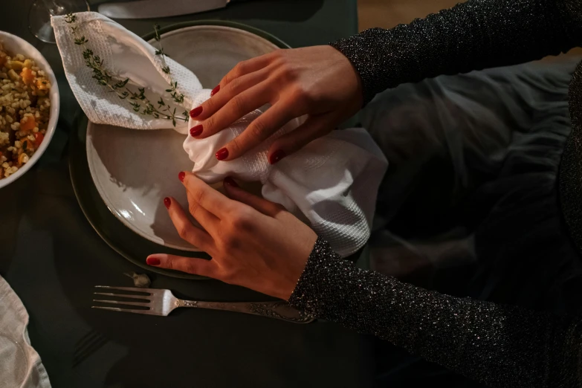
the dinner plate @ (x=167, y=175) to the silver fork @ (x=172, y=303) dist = 0.119 meters
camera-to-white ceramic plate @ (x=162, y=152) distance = 0.500 meters
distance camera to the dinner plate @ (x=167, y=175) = 0.497 meters
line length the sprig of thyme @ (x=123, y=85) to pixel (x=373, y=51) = 0.231 meters
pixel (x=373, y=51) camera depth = 0.486 meters
